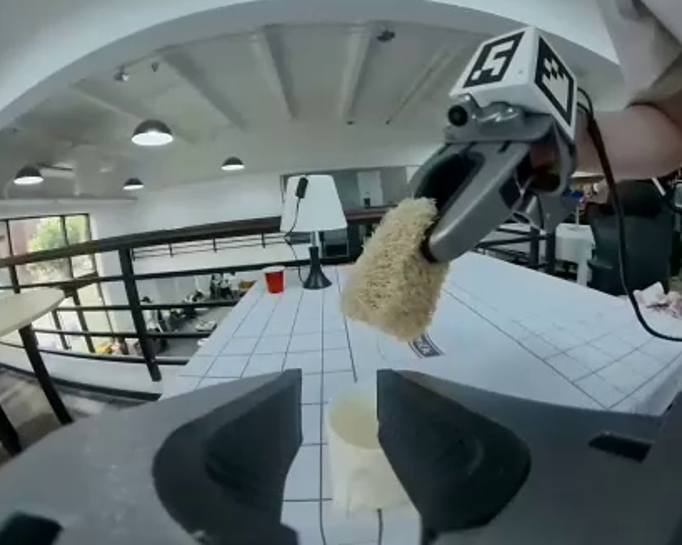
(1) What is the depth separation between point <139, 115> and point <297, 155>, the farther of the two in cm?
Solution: 262cm
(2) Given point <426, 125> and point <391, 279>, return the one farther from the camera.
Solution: point <426, 125>
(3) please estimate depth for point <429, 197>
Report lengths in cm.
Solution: 21cm
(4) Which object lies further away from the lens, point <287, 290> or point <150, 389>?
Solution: point <150, 389>
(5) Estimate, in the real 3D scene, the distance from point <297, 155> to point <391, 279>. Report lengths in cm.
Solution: 696cm
